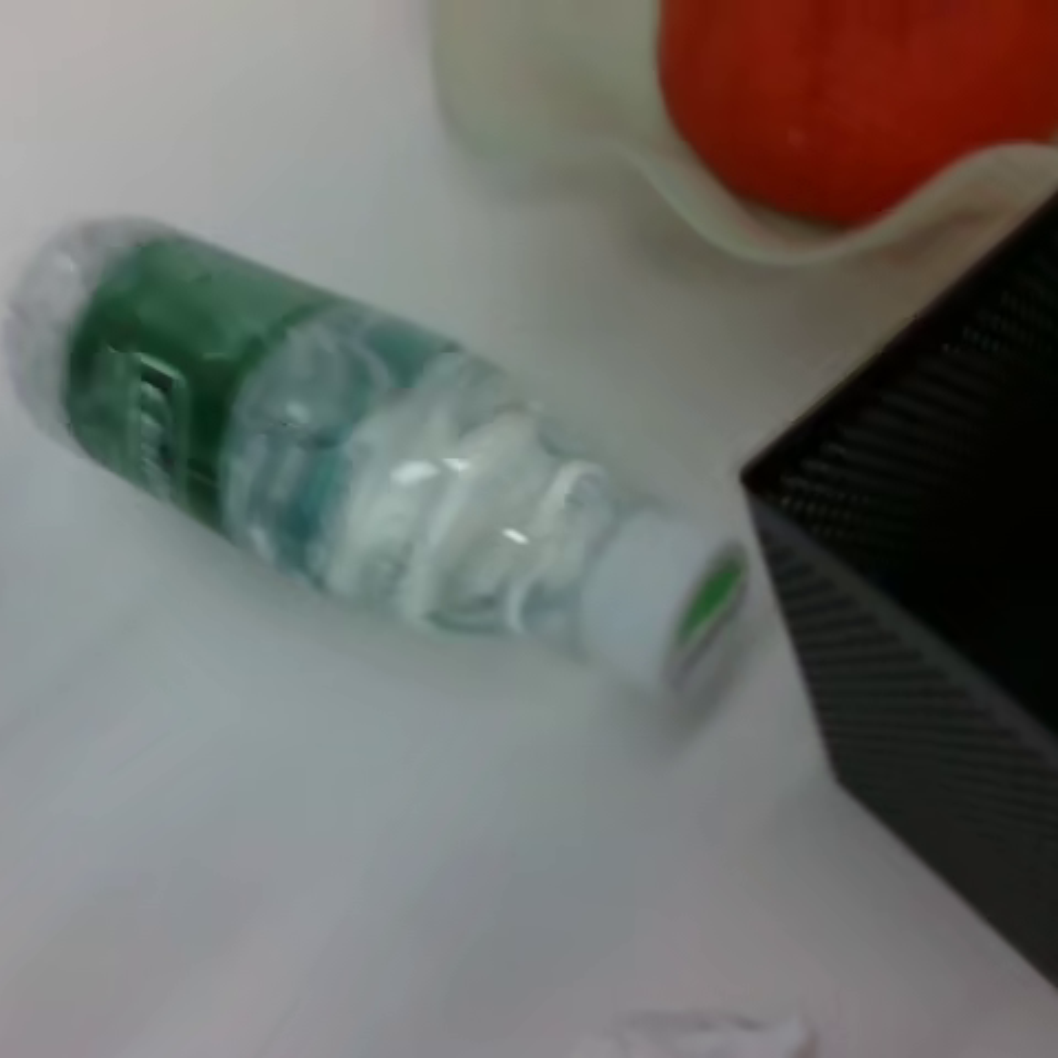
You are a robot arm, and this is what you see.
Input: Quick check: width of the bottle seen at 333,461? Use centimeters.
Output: 5.7 cm.
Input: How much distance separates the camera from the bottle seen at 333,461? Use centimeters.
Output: 25.9 cm.
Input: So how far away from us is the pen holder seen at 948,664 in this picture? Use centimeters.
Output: 14.9 cm.
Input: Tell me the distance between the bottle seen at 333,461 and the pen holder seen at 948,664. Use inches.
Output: 5.3 in.
